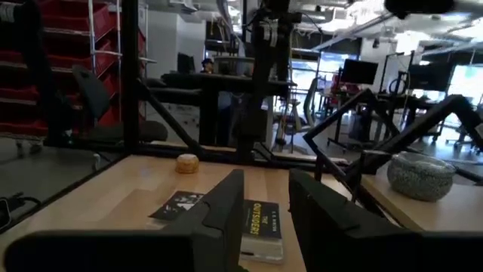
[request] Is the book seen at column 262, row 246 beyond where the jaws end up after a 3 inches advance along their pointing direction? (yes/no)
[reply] Yes
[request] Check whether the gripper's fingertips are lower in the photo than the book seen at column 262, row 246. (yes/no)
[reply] No
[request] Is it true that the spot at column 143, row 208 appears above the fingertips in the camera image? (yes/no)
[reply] No
